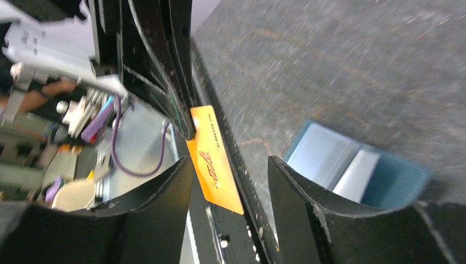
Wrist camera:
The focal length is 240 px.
[request] Say whether the arm needs to shift left or right to align with the holder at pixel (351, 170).
a. right
b. left
[reply] a
[request] If the gripper were to line up with the card, would it shift left or right?
a. right
b. left
[reply] b
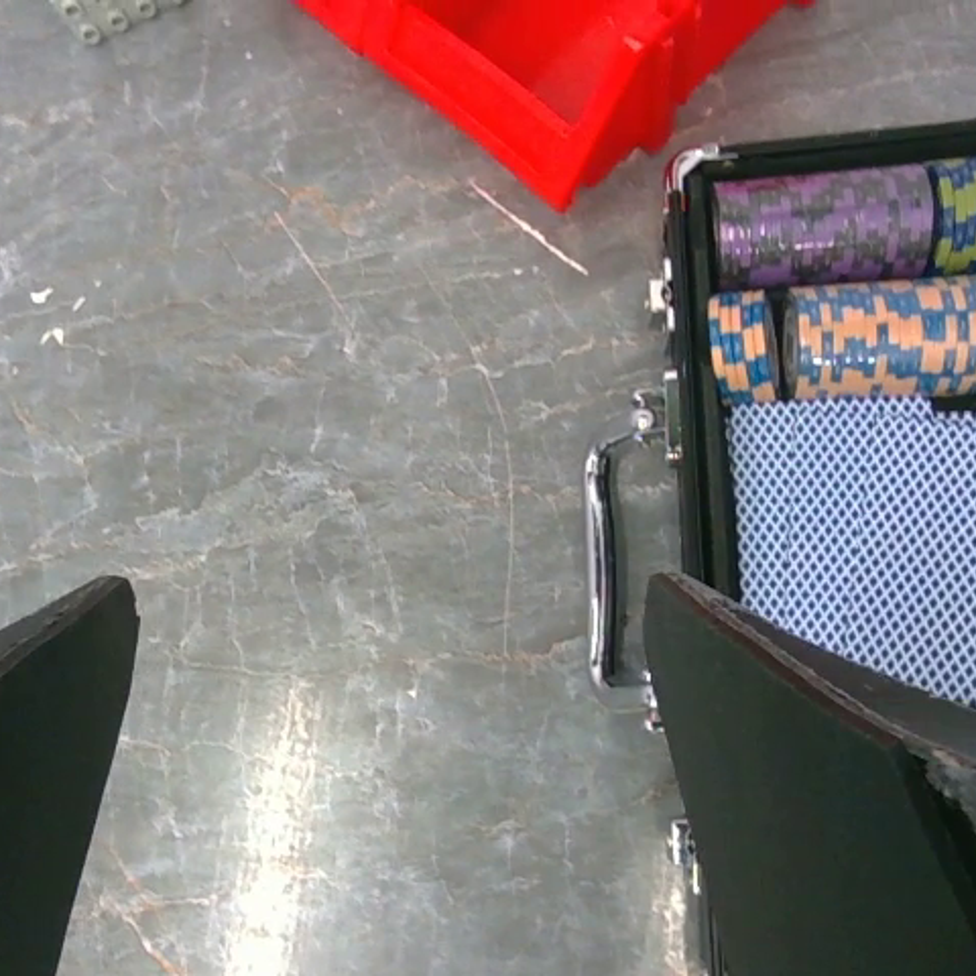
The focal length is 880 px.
[request] Say whether the arm needs to shift left or right to align with the blue patterned deck.
a. left
b. right
[reply] b
